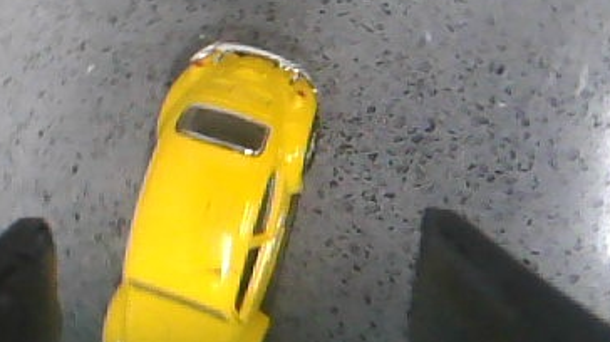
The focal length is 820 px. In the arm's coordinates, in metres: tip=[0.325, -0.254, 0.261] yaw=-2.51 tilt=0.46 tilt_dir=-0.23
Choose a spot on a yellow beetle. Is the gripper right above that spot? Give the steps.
Yellow beetle: at (186, 326)
Going straight down, the gripper lands at: (353, 186)
Gap right in the image ≈ -0.039 m
Gap up in the image ≈ -0.036 m
Image right, in the arm's axes = (cos(yaw), sin(yaw)) = (cos(-2.51), sin(-2.51)) = (-0.807, -0.590)
Image up, in the arm's axes = (-sin(yaw), cos(yaw)) = (0.590, -0.807)
Move = gap right * image right + gap up * image up = -0.039 * (-0.807, -0.590) + (-0.036) * (0.590, -0.807) = (0.010, 0.052) m
Goal = tip + move = (0.325, -0.254) + (0.010, 0.052) = (0.335, -0.202) m
Distance to move = sqrt(0.010^2 + 0.052^2) = 0.053 m
Lined up (within 0.02 m)? 0.053 >= 0.02, so no
